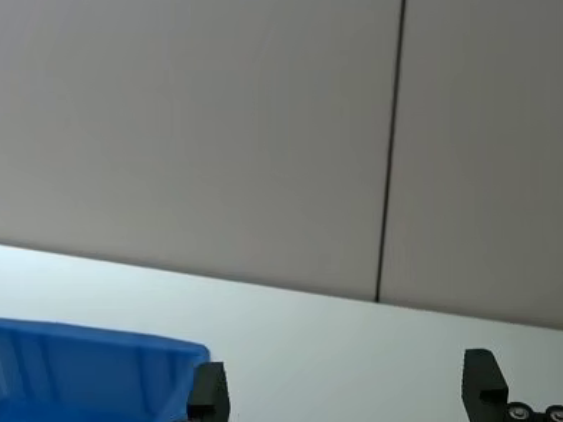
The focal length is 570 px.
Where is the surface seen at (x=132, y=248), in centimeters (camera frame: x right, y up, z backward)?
(-17.1, -4.3, -66.6)

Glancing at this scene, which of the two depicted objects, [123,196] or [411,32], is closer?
[411,32]

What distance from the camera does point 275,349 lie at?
1.692 feet

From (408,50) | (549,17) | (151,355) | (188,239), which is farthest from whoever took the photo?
(188,239)

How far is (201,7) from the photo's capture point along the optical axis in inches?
21.01

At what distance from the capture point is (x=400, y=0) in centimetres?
47.9

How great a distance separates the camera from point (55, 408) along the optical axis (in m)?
0.439

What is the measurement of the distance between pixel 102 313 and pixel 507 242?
1.320 ft

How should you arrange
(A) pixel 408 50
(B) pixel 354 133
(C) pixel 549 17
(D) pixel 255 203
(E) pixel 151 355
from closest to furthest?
(E) pixel 151 355, (C) pixel 549 17, (A) pixel 408 50, (B) pixel 354 133, (D) pixel 255 203

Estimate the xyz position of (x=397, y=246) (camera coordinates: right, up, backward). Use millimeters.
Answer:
(119, -37, -570)

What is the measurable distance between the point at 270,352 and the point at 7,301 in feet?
0.902

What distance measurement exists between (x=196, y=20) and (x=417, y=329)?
1.190ft

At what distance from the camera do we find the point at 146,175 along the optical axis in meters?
0.625

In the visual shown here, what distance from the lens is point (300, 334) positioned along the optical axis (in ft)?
1.765

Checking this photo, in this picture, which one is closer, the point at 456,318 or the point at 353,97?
the point at 353,97

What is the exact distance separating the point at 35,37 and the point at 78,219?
202 mm

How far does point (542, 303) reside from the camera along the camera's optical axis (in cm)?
54.7

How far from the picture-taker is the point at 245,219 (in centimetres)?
61.1

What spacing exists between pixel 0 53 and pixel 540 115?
0.540 m

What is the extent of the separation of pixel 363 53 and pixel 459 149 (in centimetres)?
12.4

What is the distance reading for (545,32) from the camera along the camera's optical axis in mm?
453

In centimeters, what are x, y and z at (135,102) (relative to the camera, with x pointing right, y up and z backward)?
(-14.8, 11.1, -59.4)

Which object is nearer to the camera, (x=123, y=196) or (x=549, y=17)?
(x=549, y=17)
